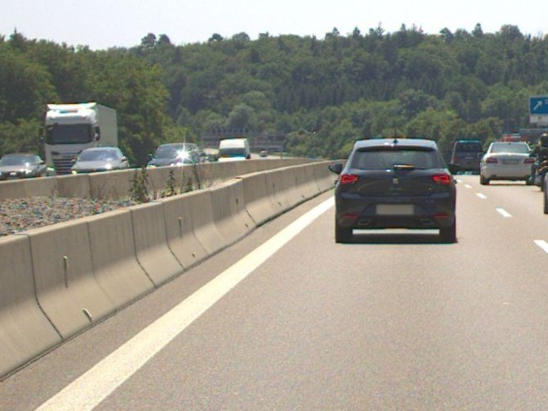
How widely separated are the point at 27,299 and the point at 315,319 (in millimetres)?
4474

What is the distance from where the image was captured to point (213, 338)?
20.2 metres

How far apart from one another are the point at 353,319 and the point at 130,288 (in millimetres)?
2172

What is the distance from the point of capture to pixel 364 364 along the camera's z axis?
1788 cm

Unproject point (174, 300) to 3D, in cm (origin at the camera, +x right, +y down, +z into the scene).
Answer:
(-89, 84, 2489)

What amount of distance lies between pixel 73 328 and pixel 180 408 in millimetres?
4574

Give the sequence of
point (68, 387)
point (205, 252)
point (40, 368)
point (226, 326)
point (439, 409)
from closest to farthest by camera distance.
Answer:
point (439, 409) < point (68, 387) < point (40, 368) < point (226, 326) < point (205, 252)

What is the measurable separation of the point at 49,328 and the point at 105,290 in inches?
128

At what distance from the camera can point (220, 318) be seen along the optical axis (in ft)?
72.9

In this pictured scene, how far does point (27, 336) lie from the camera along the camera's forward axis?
17.6m

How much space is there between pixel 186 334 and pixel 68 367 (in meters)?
2.72

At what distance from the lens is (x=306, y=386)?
1651 centimetres

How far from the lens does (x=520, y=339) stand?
19.9m

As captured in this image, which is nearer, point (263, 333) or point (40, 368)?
point (40, 368)

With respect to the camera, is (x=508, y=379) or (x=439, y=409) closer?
(x=439, y=409)

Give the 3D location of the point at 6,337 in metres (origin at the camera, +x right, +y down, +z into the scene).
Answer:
(-1.61, 0.79, 16.98)

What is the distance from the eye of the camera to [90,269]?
21.4 meters

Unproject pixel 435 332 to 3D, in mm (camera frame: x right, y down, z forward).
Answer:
(1196, 934, 20553)

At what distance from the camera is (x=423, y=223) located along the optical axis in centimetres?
3698

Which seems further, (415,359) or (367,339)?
(367,339)

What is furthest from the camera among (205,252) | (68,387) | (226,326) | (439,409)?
(205,252)

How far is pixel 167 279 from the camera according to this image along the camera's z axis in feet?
85.8

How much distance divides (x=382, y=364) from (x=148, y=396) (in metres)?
2.54
